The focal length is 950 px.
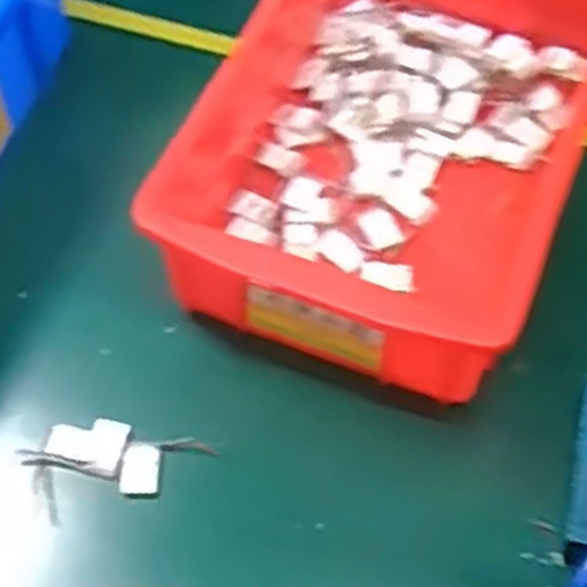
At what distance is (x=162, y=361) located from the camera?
1.217 feet

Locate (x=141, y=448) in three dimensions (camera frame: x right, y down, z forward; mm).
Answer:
(-55, 56, 338)

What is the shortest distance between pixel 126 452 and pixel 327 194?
133mm

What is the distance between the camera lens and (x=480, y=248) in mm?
377

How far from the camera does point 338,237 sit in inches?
14.93

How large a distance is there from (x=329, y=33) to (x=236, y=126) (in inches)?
3.10

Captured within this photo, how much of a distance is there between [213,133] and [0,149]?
99mm

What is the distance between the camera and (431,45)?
0.427 metres

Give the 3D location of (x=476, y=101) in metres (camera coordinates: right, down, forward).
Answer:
(0.076, -0.079, 0.411)

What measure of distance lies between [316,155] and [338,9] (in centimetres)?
8.2

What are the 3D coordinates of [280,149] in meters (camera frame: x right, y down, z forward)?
(-0.006, -0.059, 0.402)

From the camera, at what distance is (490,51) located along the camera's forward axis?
425 millimetres

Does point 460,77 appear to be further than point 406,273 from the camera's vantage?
Yes

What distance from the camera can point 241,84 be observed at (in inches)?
14.60

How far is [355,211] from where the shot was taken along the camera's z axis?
0.386 meters

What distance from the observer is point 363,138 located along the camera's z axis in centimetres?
40.2

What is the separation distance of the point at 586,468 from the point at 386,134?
16.2cm

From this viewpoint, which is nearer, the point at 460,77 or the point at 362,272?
the point at 362,272

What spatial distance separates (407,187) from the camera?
0.392m

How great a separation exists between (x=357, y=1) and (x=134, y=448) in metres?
0.228
